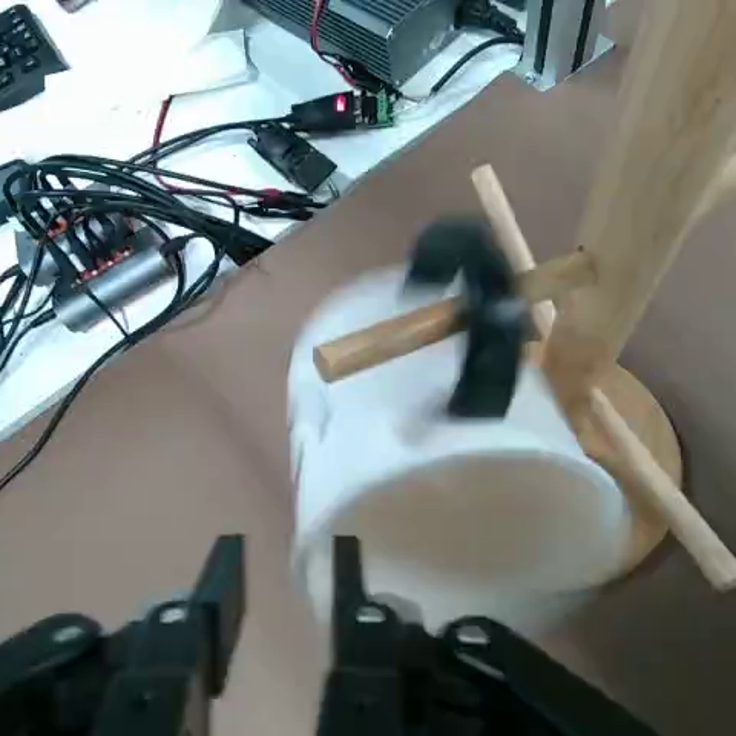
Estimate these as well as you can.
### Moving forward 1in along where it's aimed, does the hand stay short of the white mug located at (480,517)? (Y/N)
Y

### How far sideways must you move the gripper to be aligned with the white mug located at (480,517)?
Close to 59mm to the right.

